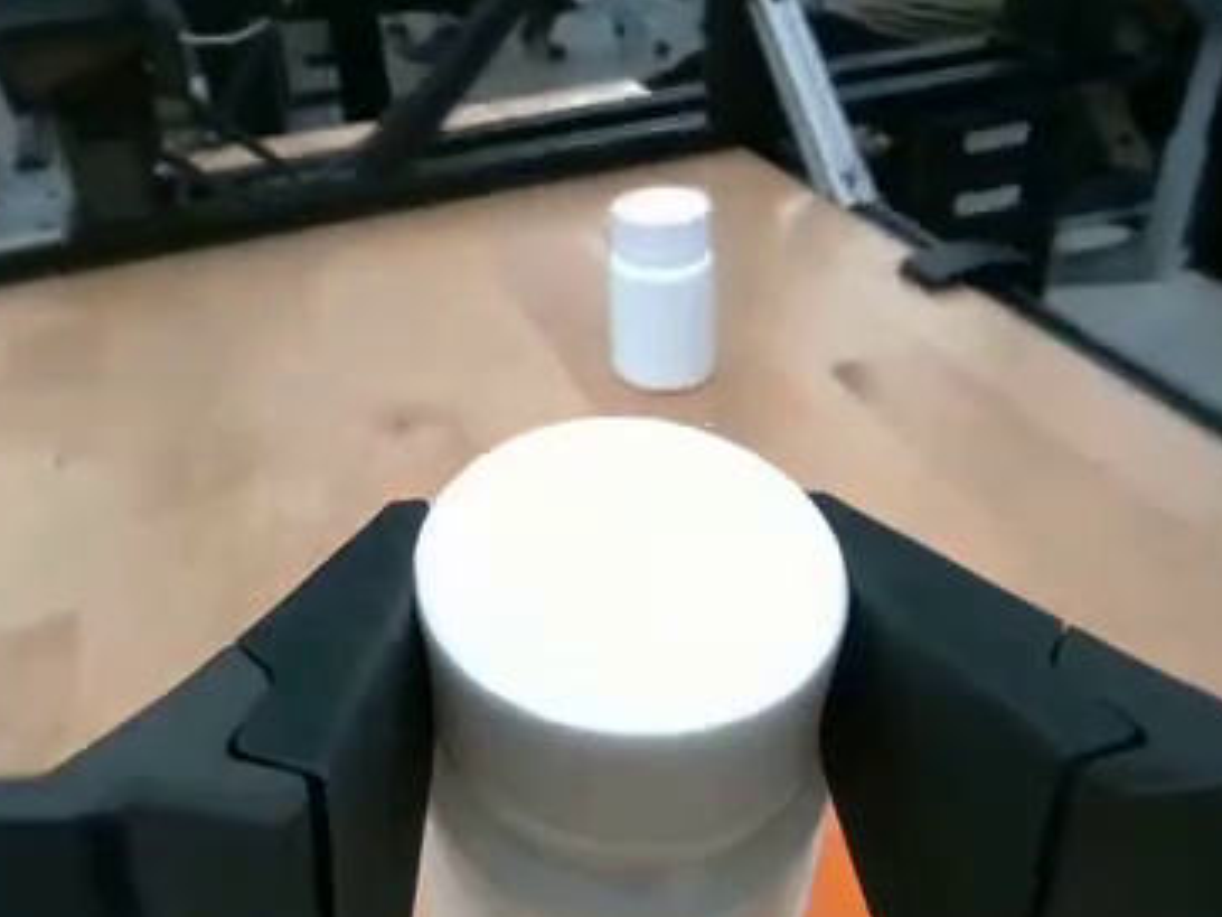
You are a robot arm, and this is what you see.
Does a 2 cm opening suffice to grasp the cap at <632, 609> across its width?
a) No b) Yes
a) No
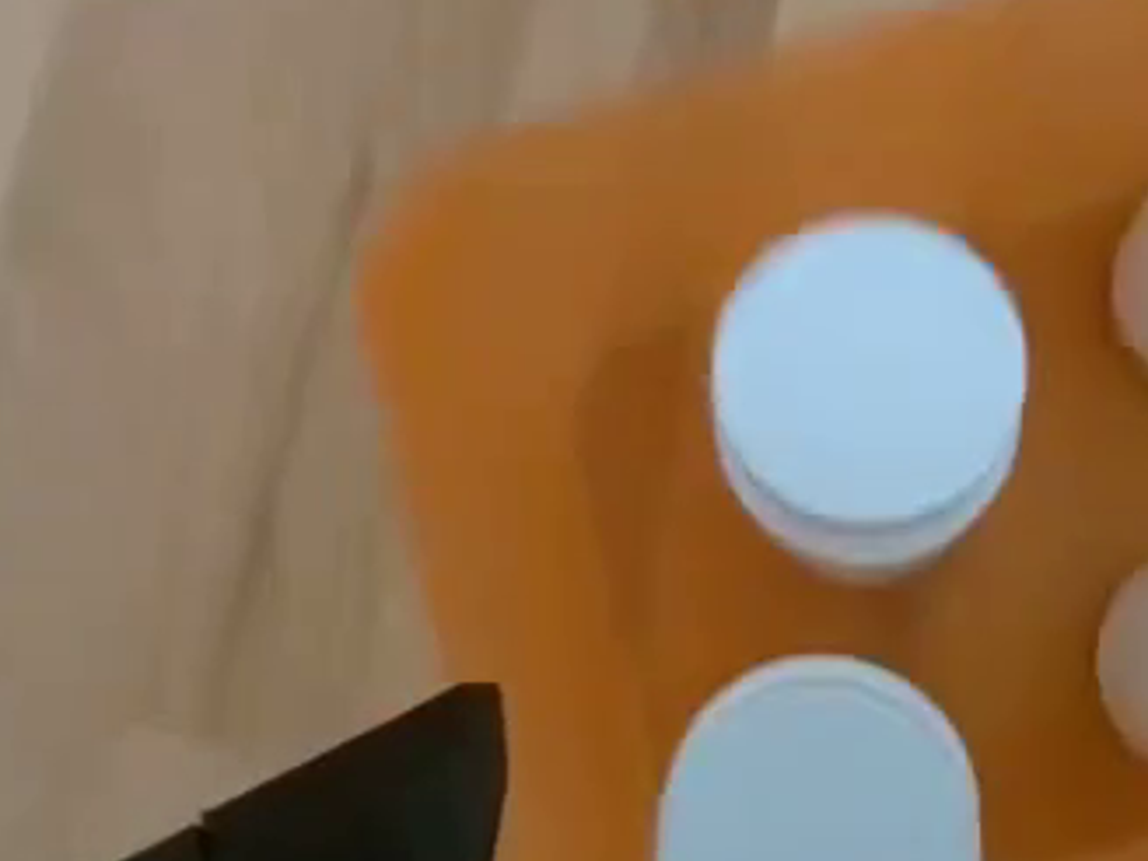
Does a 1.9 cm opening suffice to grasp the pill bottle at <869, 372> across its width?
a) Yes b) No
b) No
